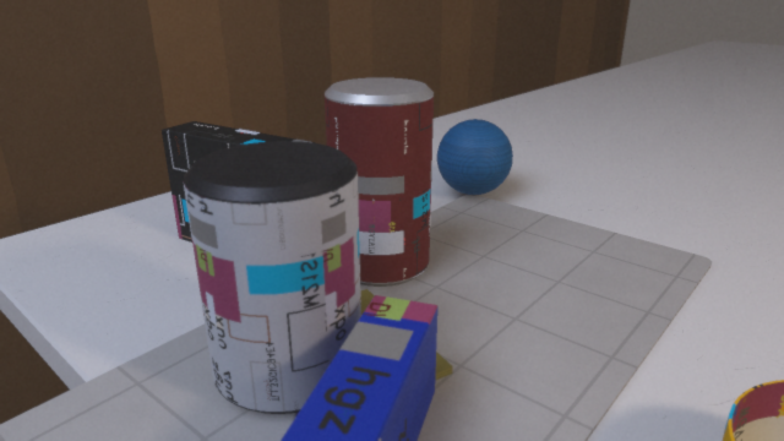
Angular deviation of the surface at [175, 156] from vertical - 0 deg
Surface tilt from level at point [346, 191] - 89 deg
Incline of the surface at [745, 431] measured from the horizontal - 86 deg
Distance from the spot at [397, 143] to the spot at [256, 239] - 13.0 cm
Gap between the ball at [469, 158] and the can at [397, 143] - 9.6 cm
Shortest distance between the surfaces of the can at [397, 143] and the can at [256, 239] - 5.0 cm
